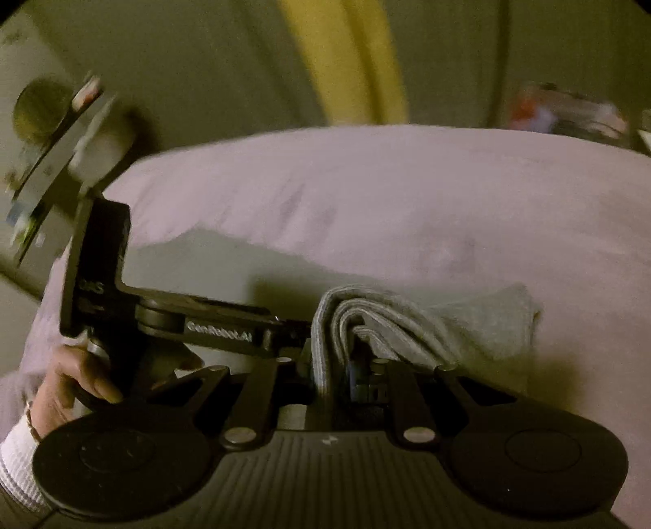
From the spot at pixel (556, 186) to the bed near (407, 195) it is 23.4 cm.
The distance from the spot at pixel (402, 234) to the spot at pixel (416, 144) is 19.4 cm.
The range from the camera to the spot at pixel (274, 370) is 8.5 cm.
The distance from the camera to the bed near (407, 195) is 41.0 cm.
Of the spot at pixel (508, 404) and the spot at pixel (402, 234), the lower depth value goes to the spot at pixel (508, 404).
